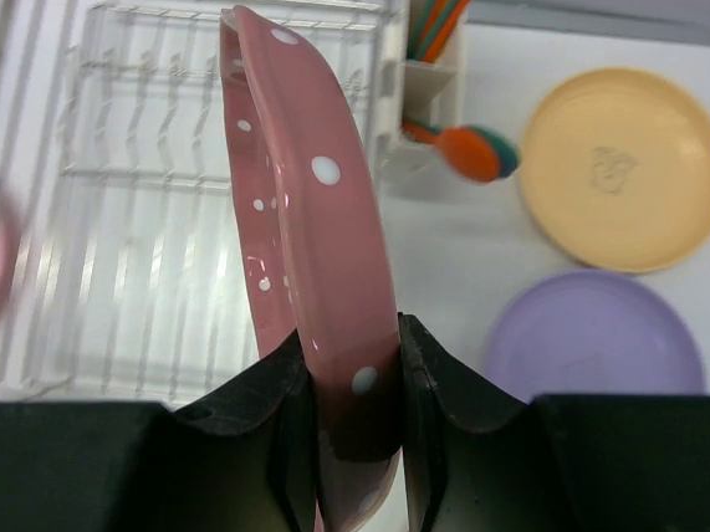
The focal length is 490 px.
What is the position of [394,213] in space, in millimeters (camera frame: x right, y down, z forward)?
(38, -51, 468)

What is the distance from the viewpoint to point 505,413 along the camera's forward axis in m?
0.073

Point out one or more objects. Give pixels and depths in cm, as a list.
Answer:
- white utensil cup [422, 95]: 36.4 cm
- rack [154, 169]: 47.0 cm
- orange-yellow plate [624, 167]: 47.2 cm

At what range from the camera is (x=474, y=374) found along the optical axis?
0.094m

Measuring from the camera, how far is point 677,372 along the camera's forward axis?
439mm

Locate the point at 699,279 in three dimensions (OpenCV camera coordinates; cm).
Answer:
(33.1, 1.3, 46.2)

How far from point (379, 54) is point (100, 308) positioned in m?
0.362

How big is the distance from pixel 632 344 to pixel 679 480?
1.594ft

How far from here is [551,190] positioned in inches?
18.42

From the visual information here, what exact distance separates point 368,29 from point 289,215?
0.443m

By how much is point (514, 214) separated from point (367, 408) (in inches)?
15.65

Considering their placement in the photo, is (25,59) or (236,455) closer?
(236,455)

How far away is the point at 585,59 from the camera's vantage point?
0.491 m

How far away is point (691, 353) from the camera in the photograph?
17.17 inches

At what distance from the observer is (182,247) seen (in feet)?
1.513

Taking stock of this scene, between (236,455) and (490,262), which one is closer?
(236,455)

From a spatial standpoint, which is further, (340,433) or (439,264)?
(439,264)

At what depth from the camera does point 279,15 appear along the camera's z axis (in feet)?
1.612
